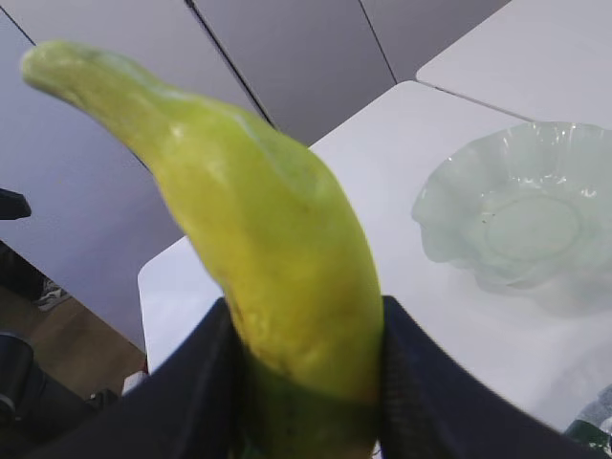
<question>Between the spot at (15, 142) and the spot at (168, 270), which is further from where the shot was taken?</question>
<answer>the spot at (15, 142)</answer>
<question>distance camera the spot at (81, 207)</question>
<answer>roughly 135 centimeters</answer>
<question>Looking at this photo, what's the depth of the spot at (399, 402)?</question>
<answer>roughly 9 centimeters</answer>
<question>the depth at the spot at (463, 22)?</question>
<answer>roughly 146 centimeters</answer>
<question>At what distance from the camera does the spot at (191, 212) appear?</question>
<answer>roughly 9 centimeters</answer>
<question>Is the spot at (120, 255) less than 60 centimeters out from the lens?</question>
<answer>no</answer>
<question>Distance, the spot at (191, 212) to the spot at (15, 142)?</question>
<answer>roughly 135 centimeters</answer>
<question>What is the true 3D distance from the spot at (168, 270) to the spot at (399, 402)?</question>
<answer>roughly 78 centimeters</answer>
